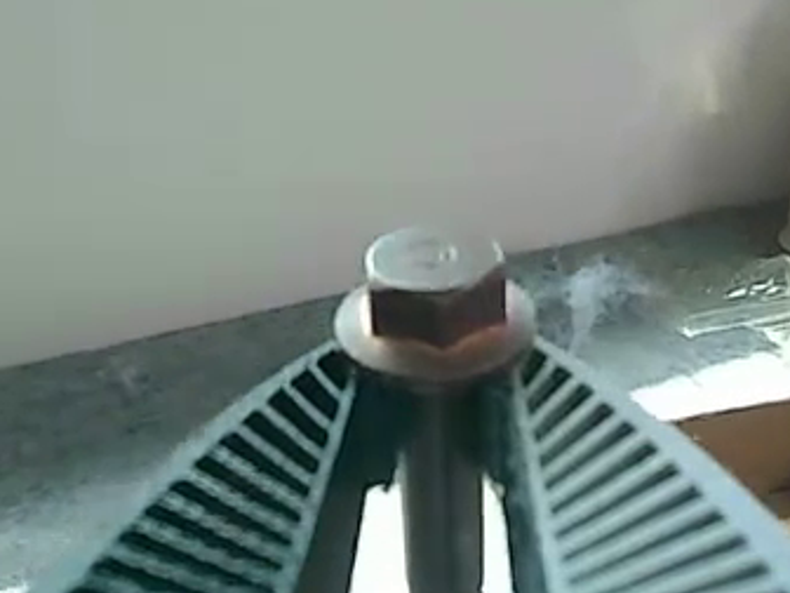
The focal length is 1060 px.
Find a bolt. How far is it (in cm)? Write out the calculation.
Pixel: (433, 292)
Edges: (369, 292), (505, 285)
Apparent size = √((505 − 369)² + (292 − 285)²) = 136 px
Real size ≈ 1.5 cm
Distance from the camera = focal length × real size / apparent size = 1060 × 1.5 / 136 = 11.7 cm
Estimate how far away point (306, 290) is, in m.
0.565
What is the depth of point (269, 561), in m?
0.094
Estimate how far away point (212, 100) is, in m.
0.499
